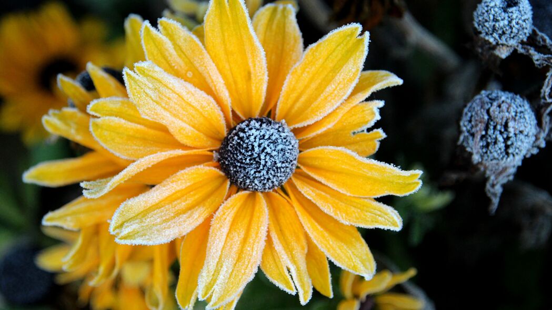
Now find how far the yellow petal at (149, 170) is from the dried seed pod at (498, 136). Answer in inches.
Approx. 3.1 inches.
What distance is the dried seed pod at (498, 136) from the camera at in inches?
Approx. 7.8 inches.
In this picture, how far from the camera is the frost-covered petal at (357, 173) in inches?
Approx. 7.4 inches.
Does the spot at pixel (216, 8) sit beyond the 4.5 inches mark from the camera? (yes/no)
Yes.
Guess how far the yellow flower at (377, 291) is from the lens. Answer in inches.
Approx. 8.3 inches.
